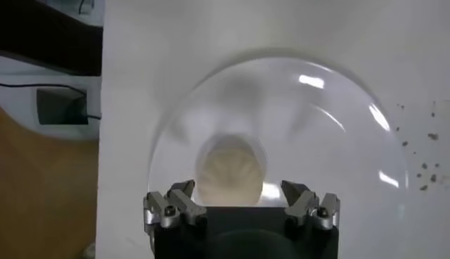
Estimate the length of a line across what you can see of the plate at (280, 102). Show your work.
True size ~ 30.7 cm
Edge pixels: (177, 106), (407, 188)
Apparent size = sqrt((407 - 177)**2 + (188 - 106)**2) = 244 px
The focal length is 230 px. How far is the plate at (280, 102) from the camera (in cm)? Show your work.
Distance from the camera = focal length * true size / apparent size = 230 * 30.7 / 244 = 28.9 cm
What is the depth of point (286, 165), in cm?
29.5
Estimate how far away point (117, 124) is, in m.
0.291
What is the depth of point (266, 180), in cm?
29.4
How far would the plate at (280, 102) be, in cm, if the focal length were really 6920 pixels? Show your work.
Distance from the camera = focal length * true size / apparent size = 6920 * 30.7 / 244 = 870.7 cm
